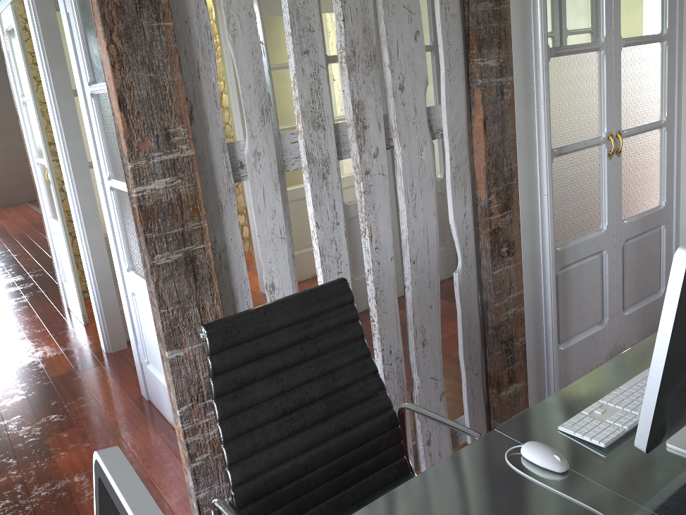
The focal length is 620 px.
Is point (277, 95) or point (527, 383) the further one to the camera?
point (277, 95)

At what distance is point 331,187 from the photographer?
6.48ft

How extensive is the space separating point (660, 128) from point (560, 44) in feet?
2.93

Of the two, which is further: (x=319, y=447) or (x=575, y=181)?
(x=575, y=181)

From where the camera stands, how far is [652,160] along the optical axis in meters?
3.06

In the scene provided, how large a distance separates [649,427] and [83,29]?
8.51 ft

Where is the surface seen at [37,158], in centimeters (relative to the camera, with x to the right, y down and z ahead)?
(-218, -71, 441)

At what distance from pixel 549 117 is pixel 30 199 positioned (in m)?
9.91

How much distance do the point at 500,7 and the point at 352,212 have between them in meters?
1.90

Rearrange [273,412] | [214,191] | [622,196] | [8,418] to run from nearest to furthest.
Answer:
[273,412] < [214,191] < [622,196] < [8,418]

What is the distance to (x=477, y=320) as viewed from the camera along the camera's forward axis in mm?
2491

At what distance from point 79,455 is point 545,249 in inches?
88.9

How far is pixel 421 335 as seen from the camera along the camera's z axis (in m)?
2.33

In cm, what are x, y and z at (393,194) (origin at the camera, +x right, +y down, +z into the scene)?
(33, -42, 409)

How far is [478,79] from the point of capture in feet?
7.26

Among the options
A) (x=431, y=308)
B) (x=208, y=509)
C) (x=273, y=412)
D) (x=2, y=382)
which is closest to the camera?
(x=273, y=412)

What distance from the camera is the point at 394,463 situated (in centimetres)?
175

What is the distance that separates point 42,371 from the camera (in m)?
3.79

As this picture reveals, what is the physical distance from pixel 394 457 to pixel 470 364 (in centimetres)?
86

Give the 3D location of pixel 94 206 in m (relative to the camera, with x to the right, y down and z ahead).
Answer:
(-1.49, -0.31, 3.70)

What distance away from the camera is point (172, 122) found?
5.25 ft

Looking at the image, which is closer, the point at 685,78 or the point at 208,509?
the point at 208,509

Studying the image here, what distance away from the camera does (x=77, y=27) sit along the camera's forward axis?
2685mm
